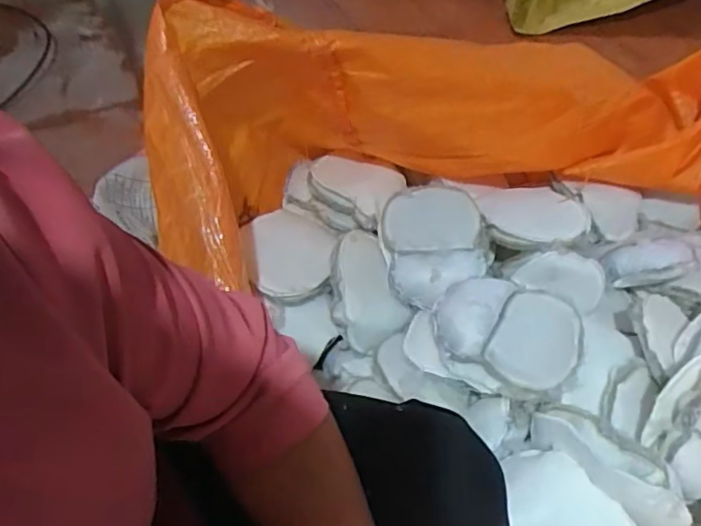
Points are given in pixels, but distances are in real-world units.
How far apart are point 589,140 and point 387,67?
14.27 inches

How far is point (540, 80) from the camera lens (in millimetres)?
807

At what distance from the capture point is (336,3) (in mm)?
1629

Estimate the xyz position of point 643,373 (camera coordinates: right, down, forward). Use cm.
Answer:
(37.0, 14.0, 71.1)

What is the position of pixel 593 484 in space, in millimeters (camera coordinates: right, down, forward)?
(260, 238, 603)

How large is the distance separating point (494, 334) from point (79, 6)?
1.403m

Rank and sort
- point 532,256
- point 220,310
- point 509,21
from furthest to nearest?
point 509,21
point 532,256
point 220,310

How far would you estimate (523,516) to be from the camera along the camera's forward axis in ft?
1.999

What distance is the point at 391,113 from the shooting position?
802 millimetres

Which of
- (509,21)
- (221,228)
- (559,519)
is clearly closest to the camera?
(559,519)

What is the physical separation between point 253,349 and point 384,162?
61.9cm

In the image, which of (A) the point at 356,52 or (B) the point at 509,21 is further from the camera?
(B) the point at 509,21

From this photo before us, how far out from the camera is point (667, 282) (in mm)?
862

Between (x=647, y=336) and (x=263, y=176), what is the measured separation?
0.674 metres

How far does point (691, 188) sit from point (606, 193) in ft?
0.433

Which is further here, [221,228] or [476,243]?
[476,243]

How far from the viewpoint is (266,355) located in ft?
1.274

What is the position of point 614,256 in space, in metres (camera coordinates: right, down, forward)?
(0.401, -0.009, 0.856)

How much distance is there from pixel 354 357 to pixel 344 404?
0.340 meters

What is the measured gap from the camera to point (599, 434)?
612 millimetres

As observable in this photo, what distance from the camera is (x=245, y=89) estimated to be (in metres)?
0.755

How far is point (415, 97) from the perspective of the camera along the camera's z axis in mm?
772

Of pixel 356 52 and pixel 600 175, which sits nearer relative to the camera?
pixel 356 52
